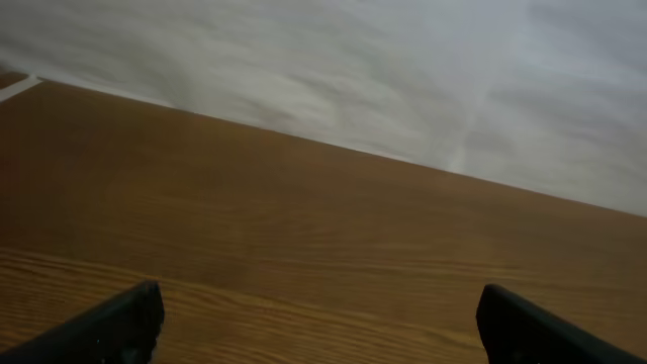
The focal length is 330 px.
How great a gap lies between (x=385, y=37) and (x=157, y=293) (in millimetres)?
556

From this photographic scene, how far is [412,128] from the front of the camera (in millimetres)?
623

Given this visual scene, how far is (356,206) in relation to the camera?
47.1 centimetres

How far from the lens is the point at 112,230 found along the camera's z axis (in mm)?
339

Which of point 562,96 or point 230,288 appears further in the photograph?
point 562,96

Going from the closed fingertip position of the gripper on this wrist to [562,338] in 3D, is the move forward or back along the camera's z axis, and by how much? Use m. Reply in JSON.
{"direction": "back", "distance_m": 0.032}

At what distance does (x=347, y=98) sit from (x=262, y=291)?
40.6 centimetres

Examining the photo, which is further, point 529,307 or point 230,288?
point 230,288

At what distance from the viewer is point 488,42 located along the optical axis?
54.3cm

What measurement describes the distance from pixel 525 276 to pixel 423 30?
0.403 meters

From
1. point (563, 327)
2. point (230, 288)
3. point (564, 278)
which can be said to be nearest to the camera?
point (563, 327)

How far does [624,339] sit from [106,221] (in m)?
0.573

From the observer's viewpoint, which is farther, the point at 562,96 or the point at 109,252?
the point at 562,96

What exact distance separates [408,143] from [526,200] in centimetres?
24.4

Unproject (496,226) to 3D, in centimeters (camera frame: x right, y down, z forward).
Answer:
(28.1, 6.9, 50.7)

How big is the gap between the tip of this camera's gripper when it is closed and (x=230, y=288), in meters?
0.233

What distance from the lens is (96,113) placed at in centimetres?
54.9

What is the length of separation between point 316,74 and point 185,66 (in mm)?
239

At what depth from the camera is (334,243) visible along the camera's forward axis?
39.4 cm

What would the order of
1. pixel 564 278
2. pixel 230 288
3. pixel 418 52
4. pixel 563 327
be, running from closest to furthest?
pixel 563 327
pixel 230 288
pixel 564 278
pixel 418 52

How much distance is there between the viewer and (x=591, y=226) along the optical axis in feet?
1.898

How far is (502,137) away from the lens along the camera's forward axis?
2.030 feet

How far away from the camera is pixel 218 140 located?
0.564m

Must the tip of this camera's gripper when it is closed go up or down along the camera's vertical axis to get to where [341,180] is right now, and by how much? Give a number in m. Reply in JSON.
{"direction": "up", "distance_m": 0.040}

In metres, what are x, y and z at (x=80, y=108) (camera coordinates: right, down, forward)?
(-0.402, -0.127, 0.554)

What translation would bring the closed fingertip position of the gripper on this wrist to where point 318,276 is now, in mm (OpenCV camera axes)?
(3, 62, 247)

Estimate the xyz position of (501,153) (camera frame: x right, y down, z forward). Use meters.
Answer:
(0.361, -0.058, 0.634)
